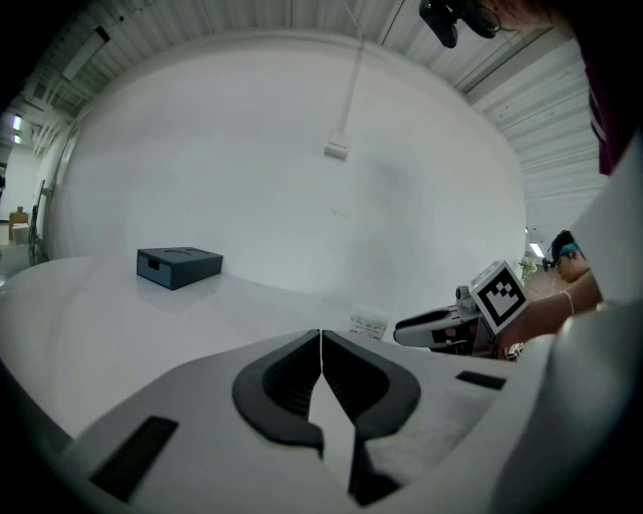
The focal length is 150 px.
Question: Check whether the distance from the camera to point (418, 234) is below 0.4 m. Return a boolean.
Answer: False

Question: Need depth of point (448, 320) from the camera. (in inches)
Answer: 6.4 in.

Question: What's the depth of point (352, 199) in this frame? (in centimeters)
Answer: 54.4 cm from the camera.

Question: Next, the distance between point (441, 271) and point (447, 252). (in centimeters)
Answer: 10.0 cm or so.

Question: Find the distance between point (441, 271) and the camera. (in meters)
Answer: Maybe 0.617 m.

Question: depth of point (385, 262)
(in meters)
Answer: About 0.574 m from the camera.

